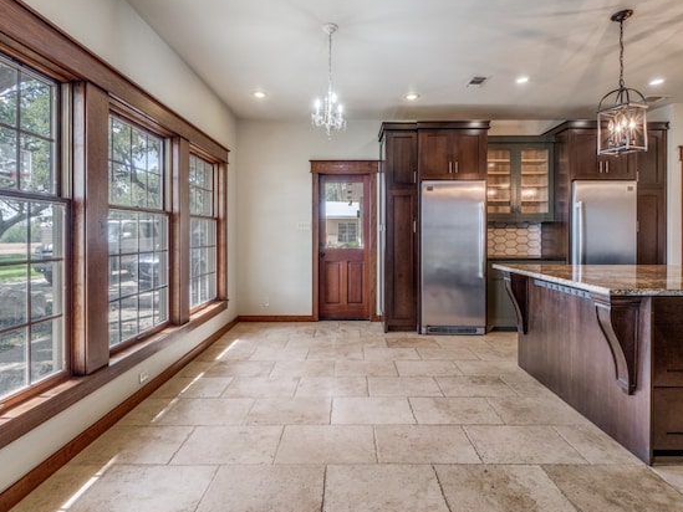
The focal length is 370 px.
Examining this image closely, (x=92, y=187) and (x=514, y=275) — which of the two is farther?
(x=514, y=275)

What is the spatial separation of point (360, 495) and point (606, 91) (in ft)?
15.2

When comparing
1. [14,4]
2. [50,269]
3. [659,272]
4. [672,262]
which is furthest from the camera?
[672,262]

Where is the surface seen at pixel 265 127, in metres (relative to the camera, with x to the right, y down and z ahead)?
(-1.05, -1.80, 5.09)

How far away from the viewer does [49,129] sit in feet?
6.70

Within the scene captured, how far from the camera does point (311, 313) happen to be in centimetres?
522

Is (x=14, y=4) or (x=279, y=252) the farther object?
(x=279, y=252)

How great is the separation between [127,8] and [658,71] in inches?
183

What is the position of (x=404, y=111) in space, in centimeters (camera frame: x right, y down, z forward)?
(82, -187, 467)

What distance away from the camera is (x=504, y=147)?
4721 millimetres

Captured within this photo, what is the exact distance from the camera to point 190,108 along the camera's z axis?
3.51 metres

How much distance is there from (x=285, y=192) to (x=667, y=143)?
492cm

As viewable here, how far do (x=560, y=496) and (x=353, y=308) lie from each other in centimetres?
365

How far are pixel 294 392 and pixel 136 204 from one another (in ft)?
6.32

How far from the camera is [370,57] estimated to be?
322 centimetres

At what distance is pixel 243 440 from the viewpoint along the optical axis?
7.37ft

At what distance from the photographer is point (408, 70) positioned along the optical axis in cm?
348

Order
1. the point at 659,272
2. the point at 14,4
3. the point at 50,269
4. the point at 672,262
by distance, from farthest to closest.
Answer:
the point at 672,262 → the point at 659,272 → the point at 50,269 → the point at 14,4

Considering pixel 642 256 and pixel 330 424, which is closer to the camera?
pixel 330 424

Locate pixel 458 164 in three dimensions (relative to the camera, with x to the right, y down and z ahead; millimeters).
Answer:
(1433, -1124, 4445)

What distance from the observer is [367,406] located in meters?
2.66

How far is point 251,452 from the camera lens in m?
2.12

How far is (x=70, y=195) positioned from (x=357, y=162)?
3.55 metres
